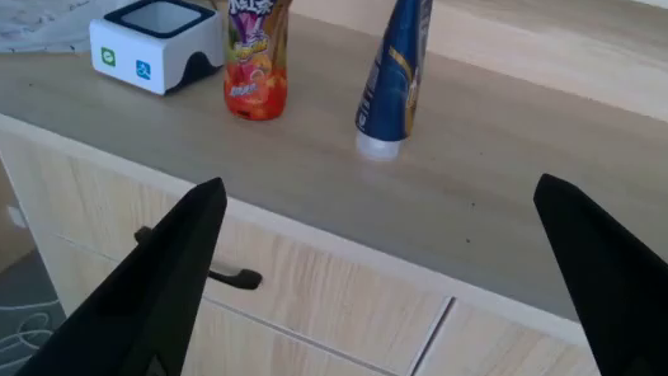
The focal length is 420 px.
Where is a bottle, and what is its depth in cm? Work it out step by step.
Pixel: (257, 42)
Edges: (229, 48), (286, 49)
Span in the image = sqrt((286 - 229)**2 + (49 - 48)**2) = 57 px
Actual span ~ 5.5 cm
Depth = focal length * actual span / span in the image = 420 * 5.5 / 57 = 40.5 cm
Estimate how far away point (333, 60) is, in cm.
58.4
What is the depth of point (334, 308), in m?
0.370
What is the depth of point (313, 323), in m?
0.396
